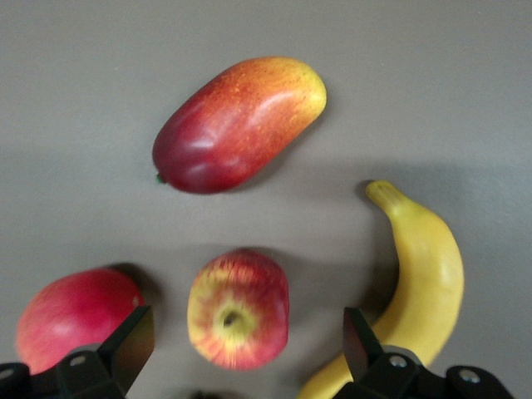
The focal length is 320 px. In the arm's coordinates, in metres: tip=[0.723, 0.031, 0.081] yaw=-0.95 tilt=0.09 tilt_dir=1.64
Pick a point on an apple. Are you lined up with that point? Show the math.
Apple: pixel (239, 307)
Spot straight below the gripper: (255, 305)
Offset right in the picture ≈ -0.010 m
Offset up in the picture ≈ -0.002 m
Picture right, in the arm's axes = (cos(yaw), sin(yaw)) = (cos(-0.95), sin(-0.95)) = (0.582, -0.813)
Picture up, in the arm's axes = (-sin(yaw), cos(yaw)) = (0.813, 0.582)
Move = offset right · picture right + offset up · picture up = -0.010 · (0.582, -0.813) + (-0.002) · (0.813, 0.582) = (-0.007, 0.007) m
New position = tip + move = (0.723, 0.031) + (-0.007, 0.007) = (0.716, 0.038) m
Distance to move = √((-0.007)² + 0.007²) = 0.010 m
Lined up (within 0.02 m)? 0.010 < 0.02, so yes
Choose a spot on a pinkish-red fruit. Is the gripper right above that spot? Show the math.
Pinkish-red fruit: pixel (73, 320)
Spot straight below the gripper: (255, 305)
Offset right in the picture ≈ -0.114 m
Offset up in the picture ≈ -0.010 m
Picture right, in the arm's axes = (cos(yaw), sin(yaw)) = (cos(-0.95), sin(-0.95)) = (0.582, -0.813)
Picture up, in the arm's axes = (-sin(yaw), cos(yaw)) = (0.813, 0.582)
Move = offset right · picture right + offset up · picture up = -0.114 · (0.582, -0.813) + (-0.010) · (0.813, 0.582) = (-0.074, 0.087) m
New position = tip + move = (0.723, 0.031) + (-0.074, 0.087) = (0.649, 0.118) m
Distance to move = √((-0.074)² + 0.087²) = 0.114 m
Lined up (within 0.02 m)? 0.114 ≥ 0.02, so no
